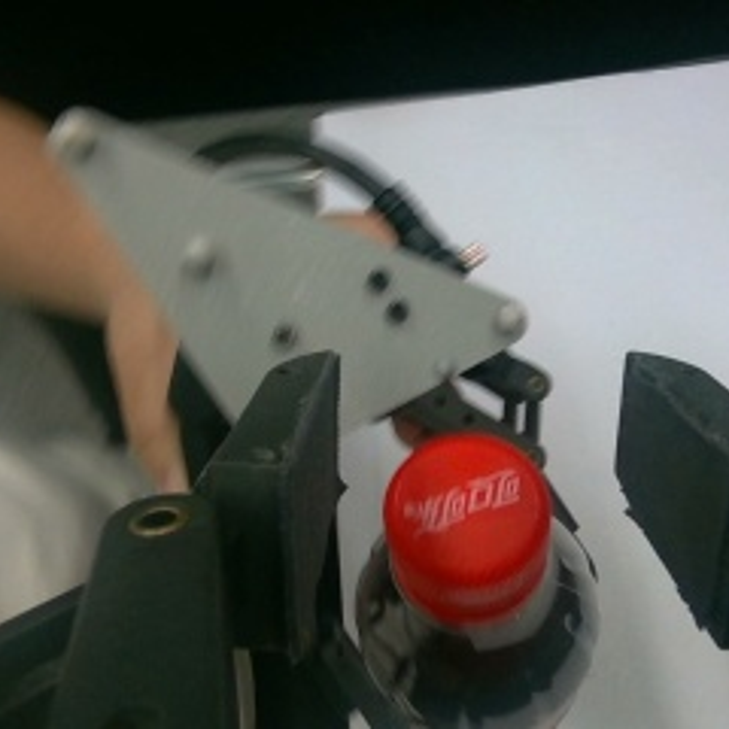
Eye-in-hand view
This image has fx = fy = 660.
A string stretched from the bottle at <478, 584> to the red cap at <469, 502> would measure 1.5 centimetres.
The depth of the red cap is 12.8 centimetres.
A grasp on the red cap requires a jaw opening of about 3.1 centimetres.
